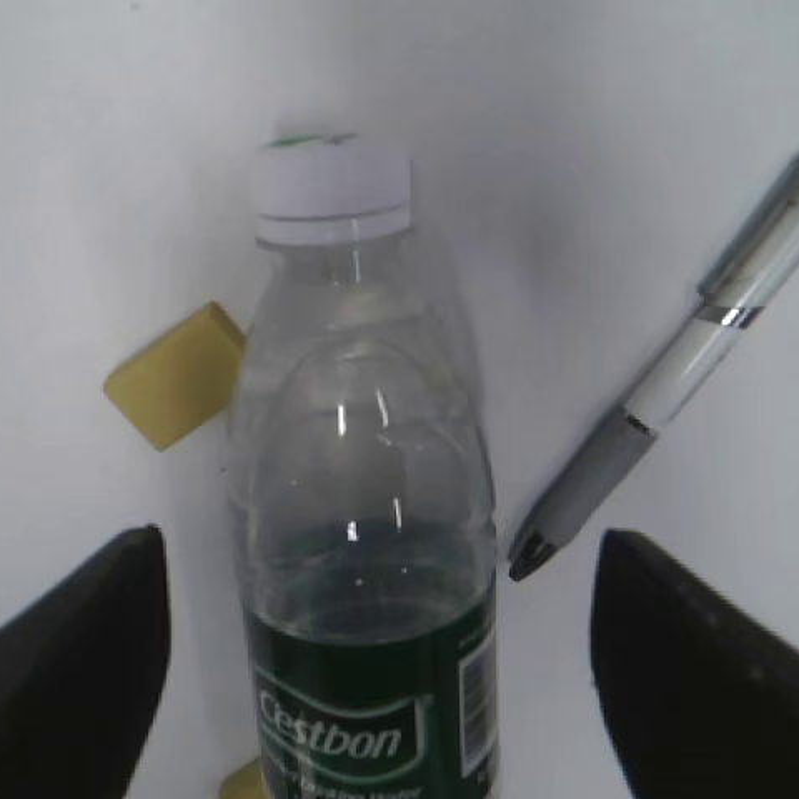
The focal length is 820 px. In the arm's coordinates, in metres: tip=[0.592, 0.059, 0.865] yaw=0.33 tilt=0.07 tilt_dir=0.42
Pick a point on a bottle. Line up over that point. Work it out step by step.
Bottle: pixel (363, 495)
Where the gripper would land: (358, 456)
Gap right in the picture ≈ 0.001 m
Gap up in the picture ≈ -0.006 m
Picture right, in the arm's axes = (cos(yaw), sin(yaw)) = (cos(0.33), sin(0.33)) = (0.946, 0.324)
Picture up, in the arm's axes = (-sin(yaw), cos(yaw)) = (-0.324, 0.946)
Move = gap right × picture right + gap up × picture up = 0.001 × (0.946, 0.324) + (-0.006) × (-0.324, 0.946) = (0.003, -0.005) m
New position = tip + move = (0.592, 0.059) + (0.003, -0.005) = (0.595, 0.054) m
Length of the move = √(0.003² + (-0.005)²) = 0.006 m
Lined up before the move (within 0.02 m)? 0.006 < 0.02, so yes
